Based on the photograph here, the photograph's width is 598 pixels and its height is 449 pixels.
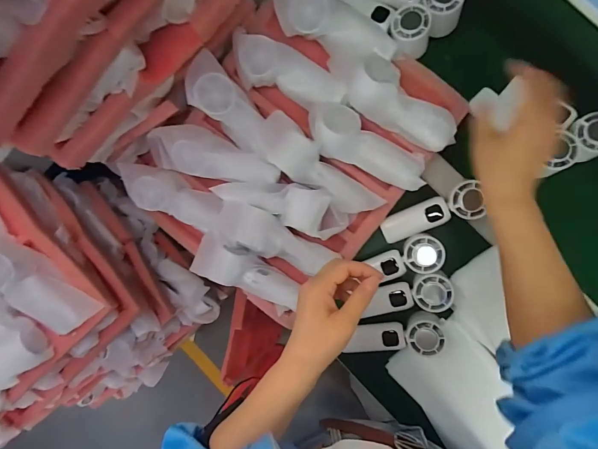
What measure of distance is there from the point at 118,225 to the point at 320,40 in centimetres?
53.3

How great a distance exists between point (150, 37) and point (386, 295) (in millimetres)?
479

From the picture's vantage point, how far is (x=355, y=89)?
47.4 cm

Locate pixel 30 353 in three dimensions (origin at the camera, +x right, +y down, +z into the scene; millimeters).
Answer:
(-389, 187, 493)

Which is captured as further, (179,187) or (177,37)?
(179,187)

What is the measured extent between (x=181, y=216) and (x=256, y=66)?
24.7 cm

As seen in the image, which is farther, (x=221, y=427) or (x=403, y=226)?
(x=403, y=226)

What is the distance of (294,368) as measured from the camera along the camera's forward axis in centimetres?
32.6

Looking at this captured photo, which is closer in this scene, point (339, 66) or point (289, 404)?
point (289, 404)

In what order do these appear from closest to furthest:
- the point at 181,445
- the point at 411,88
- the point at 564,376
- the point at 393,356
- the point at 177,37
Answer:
the point at 564,376 → the point at 181,445 → the point at 177,37 → the point at 411,88 → the point at 393,356

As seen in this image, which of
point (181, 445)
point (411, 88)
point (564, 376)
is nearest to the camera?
point (564, 376)

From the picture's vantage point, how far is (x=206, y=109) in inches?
18.99

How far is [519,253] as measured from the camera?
0.342 m

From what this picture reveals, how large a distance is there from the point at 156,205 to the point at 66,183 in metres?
0.305

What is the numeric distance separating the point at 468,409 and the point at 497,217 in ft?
1.111

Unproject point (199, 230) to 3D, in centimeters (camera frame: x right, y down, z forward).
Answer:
(-15.9, 0.9, 54.5)

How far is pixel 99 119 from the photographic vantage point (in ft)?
1.473

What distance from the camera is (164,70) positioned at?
450 millimetres

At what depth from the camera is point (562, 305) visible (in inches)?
12.87

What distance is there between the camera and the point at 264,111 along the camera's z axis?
1.754ft

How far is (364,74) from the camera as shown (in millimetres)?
456

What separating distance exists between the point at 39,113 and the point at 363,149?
37.8 cm

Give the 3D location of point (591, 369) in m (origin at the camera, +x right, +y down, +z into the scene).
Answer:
(0.229, 0.113, 0.267)
